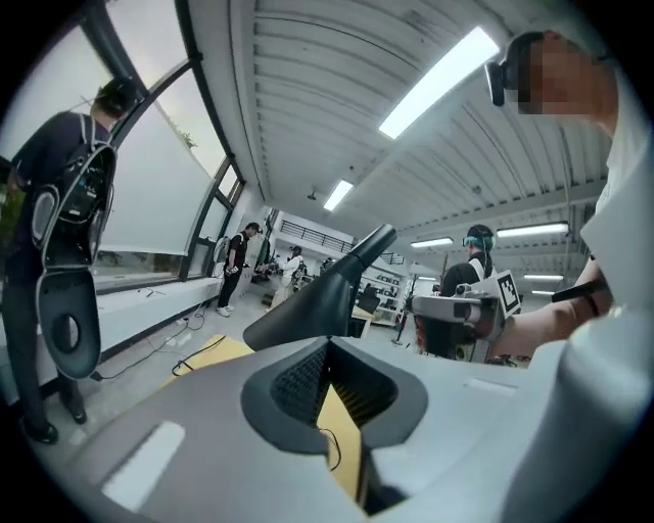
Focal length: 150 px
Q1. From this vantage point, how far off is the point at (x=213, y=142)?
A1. 5.1 feet.

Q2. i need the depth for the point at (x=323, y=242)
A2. 17.1 feet.

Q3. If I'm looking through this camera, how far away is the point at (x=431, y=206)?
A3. 8.4 feet.

